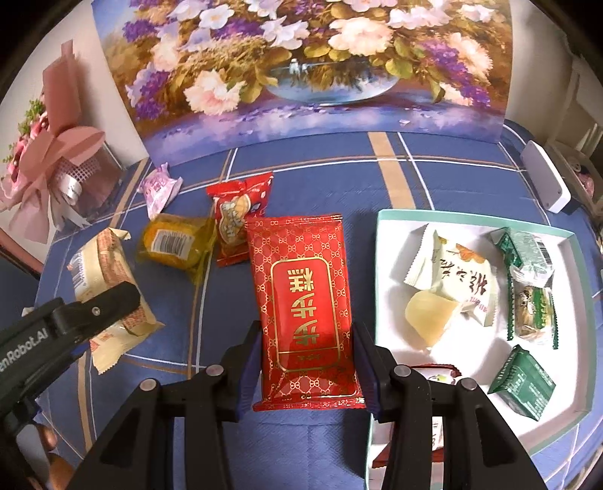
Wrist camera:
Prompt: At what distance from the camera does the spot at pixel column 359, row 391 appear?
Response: Approx. 10.2 cm.

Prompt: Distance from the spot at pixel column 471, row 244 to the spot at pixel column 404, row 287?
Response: Approx. 9.1 cm.

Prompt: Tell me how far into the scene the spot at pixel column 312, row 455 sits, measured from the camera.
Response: Approx. 13.9 cm.

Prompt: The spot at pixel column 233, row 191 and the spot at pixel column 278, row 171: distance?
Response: Approx. 9.2 cm.

